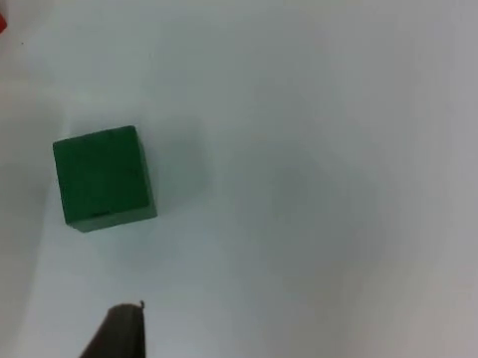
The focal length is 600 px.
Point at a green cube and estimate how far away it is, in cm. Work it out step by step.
Position in the image: (104, 177)
Endpoints: (94, 133), (112, 225)
Apparent size = √((112 - 94)² + (225 - 133)²) = 94 px
Physical size ≈ 5.7 cm
Depth = focal length · physical size / apparent size = 600 · 5.7 / 94 = 36.4 cm
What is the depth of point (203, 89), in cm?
40.2
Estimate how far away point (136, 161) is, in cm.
34.4
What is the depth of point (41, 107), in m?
0.405
